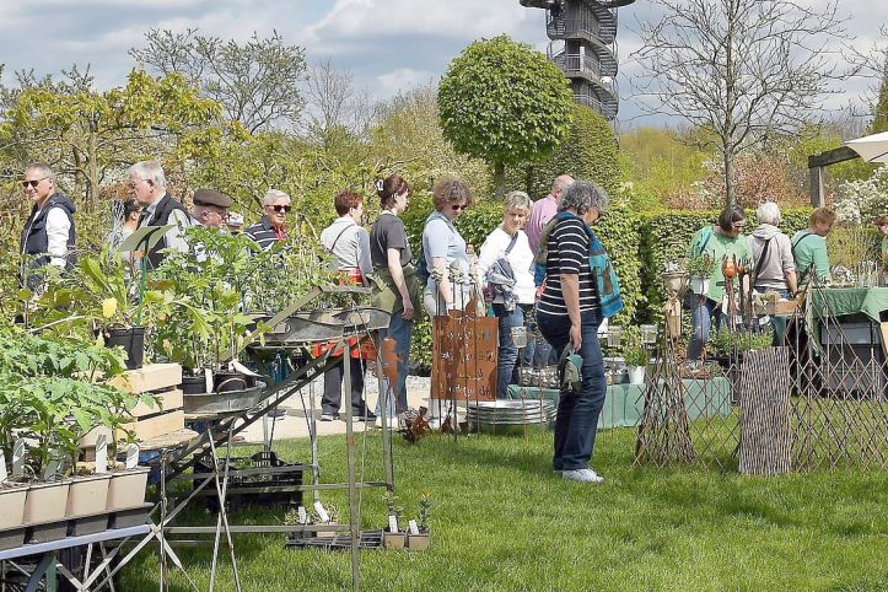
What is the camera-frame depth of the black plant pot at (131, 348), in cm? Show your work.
Edges: (129, 327), (129, 369)
Real size across the line of sight: about 13.3 cm
Size in the image = 369 - 327 = 42 px
Focal length: about 1240 px
Distance from the camera = focal length * real size / size in the image = 1240 * 13.3 / 42 = 392.7 cm
